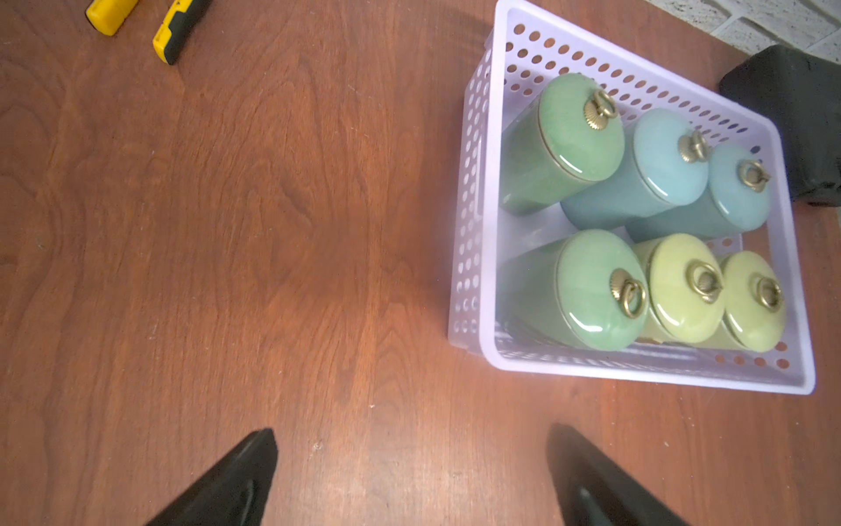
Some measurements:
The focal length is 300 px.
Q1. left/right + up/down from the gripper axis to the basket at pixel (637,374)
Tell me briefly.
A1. The gripper should go 0.155 metres right and 0.064 metres down.

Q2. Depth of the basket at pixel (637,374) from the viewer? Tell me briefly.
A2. About 0.204 metres.

